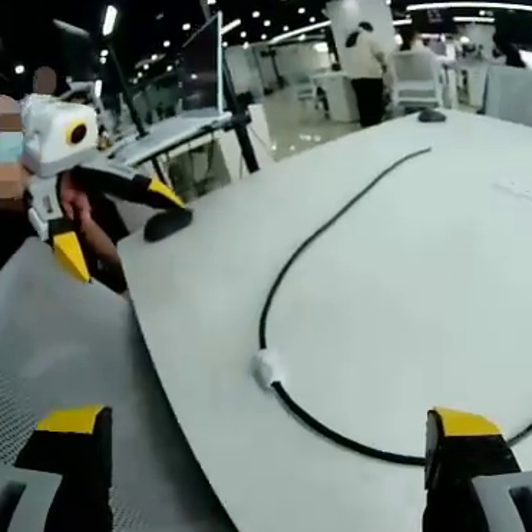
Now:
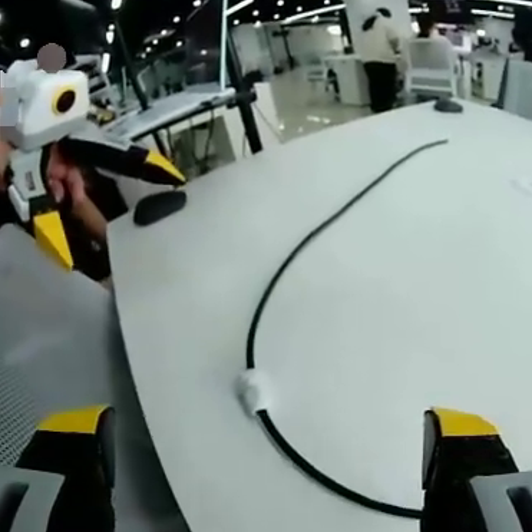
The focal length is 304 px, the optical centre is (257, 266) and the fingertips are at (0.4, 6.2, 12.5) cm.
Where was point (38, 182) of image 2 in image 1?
[55, 206]
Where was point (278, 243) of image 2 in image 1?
[278, 251]
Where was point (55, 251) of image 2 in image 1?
[73, 267]
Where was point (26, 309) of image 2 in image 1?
[50, 317]
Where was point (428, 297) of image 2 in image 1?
[417, 293]
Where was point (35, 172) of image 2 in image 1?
[52, 197]
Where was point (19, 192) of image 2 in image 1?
[38, 214]
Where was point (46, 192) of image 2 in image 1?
[63, 215]
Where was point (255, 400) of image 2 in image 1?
[269, 375]
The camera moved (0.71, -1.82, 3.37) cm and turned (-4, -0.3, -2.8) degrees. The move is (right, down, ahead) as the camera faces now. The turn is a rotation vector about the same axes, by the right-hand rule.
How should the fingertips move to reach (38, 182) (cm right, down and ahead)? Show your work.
Match in image 1: (55, 206)
Lens distortion: too large to triangulate
Depth by eye: about 19.4 cm
Right of the camera: about -18.0 cm
Down from the camera: about -6.9 cm
Offset = (right, down, depth) - fingertips = (-18.0, -6.9, 19.4) - (0.4, 6.2, 12.5) = (-18.4, -13.1, 6.9) cm
Would closing now pinch that exact spot? no
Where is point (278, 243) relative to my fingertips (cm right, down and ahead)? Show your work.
Match in image 1: (278, 251)
Lens distortion: small
Without the rotation = (278, 251) rotated by (4, 0.3, 2.8) degrees = (281, 231)
Shift in y = 231 - 243 = -12 px
Pixels from centre = 231 - 266 = -35 px
Depth = (focal length * move down - pixels from centre * move ahead) / shift = (304 * (-1.82) - (-35) * 3.37) / (-12) = (-553.28 - (-117.95)) / (-12) = -435.33 / (-12) = 36.3 cm
Right of the camera = (x - centre x) * depth / focal length = (278 - 257) * 36.3 / 304 = 2.5 cm
Down from the camera = (y - centre y) * depth / focal length = (243 - 266) * 36.3 / 304 = -2.7 cm
Offset = (right, down, depth) - fingertips = (2.5, -2.7, 36.3) - (0.4, 6.2, 12.5) = (2.1, -8.9, 23.8) cm
Would closing now pinch that exact spot? no
